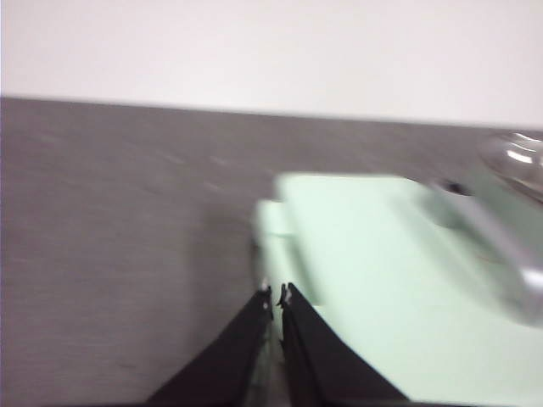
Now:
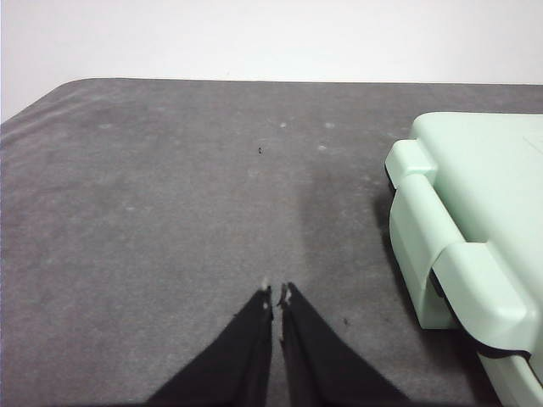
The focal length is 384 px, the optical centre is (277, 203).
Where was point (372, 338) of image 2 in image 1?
hidden
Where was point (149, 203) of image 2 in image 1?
[40, 254]
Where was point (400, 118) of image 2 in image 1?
[284, 154]
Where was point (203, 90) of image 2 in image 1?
[95, 116]
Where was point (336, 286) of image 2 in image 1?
[217, 328]
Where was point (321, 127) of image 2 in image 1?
[213, 164]
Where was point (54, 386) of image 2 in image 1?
out of view
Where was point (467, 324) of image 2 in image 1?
hidden
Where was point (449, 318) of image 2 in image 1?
hidden
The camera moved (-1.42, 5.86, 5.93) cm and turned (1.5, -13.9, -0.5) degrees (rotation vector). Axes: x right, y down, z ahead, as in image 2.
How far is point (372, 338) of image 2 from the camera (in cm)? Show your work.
Match in image 1: hidden, so can't triangulate
Estimated depth: about 24.2 cm
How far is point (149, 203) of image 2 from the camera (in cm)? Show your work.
Match in image 1: (40, 254)
Lens distortion: small
With the camera's turn undone = (40, 254) rotated by (-1.5, 13.9, 0.5) degrees = (153, 257)
Parallax in y = 257 - 203 = 54 px
Pixels from centre = 257 - 203 = 54 px
Depth = (focal length * move down - pixels from centre * move ahead) / parallax = (384 * 5.86 - 54 * 5.93) / 54 = (2250.24 - 320.22) / 54 = 1930.02 / 54 = 35.7 cm
